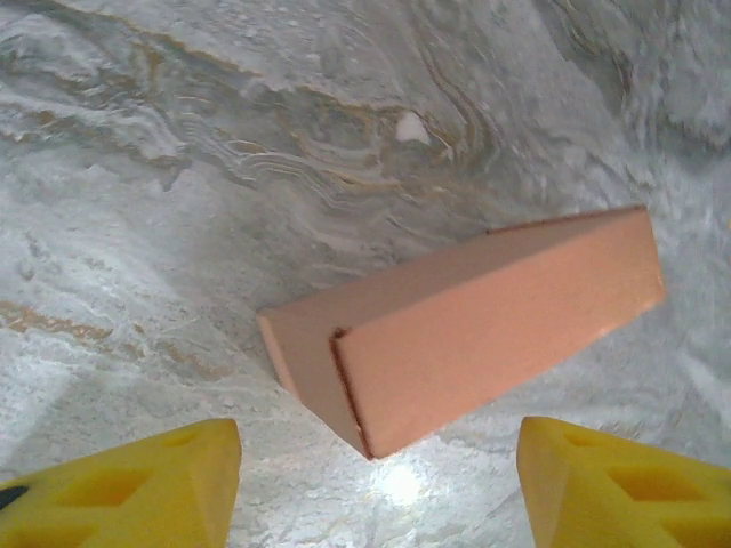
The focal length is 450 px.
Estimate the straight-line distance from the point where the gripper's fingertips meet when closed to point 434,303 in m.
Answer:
0.058

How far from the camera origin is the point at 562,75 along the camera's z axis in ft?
1.009

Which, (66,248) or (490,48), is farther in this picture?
(490,48)

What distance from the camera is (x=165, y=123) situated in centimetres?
19.9

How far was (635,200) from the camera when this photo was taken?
0.343 m

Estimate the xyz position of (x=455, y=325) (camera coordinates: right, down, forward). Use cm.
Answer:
(2.7, 1.6, 14.4)

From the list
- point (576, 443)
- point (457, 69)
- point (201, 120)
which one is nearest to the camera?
point (576, 443)

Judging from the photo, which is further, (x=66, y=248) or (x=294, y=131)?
(x=294, y=131)

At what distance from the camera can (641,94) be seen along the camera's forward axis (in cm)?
34.6

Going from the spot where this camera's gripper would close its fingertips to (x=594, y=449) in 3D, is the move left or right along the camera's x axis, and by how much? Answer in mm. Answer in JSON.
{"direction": "right", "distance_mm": 36}

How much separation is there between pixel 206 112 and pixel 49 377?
5.18 inches

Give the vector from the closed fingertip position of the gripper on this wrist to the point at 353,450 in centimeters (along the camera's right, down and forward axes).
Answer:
(-1.1, 5.9, 14.7)

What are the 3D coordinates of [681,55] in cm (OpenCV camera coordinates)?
(25.8, -18.2, 36.8)

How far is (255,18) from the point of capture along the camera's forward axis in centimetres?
21.5

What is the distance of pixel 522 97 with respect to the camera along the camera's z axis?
0.291 metres

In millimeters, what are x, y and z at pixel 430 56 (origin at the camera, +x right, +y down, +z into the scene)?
(34, -127, 260)

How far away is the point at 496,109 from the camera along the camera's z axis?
0.281m

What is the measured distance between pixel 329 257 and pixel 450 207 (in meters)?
0.083

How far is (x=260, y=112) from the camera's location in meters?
0.217

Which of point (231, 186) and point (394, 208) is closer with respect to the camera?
point (231, 186)

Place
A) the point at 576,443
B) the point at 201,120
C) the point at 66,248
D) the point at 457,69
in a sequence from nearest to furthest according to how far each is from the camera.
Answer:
the point at 576,443 < the point at 66,248 < the point at 201,120 < the point at 457,69

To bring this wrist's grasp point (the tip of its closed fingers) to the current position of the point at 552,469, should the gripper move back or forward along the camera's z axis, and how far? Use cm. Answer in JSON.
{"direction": "back", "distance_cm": 1.7}

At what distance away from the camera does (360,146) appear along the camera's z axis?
240 mm

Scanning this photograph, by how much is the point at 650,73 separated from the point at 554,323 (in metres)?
0.301

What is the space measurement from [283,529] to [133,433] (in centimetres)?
8.9

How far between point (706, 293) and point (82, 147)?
46.5cm

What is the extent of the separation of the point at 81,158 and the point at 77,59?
40 millimetres
